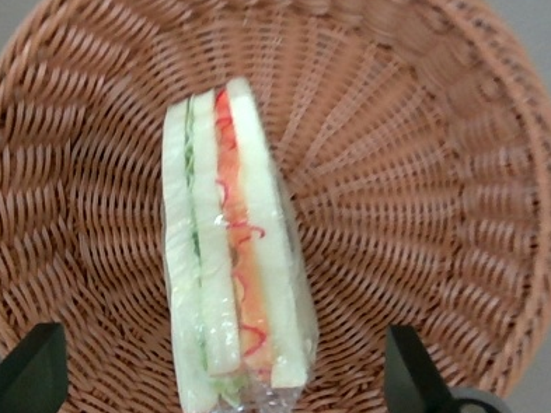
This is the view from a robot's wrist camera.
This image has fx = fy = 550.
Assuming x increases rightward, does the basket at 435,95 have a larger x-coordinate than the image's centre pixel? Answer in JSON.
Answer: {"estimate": "yes"}
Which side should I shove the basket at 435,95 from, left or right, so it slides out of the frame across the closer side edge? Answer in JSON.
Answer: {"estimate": "left"}
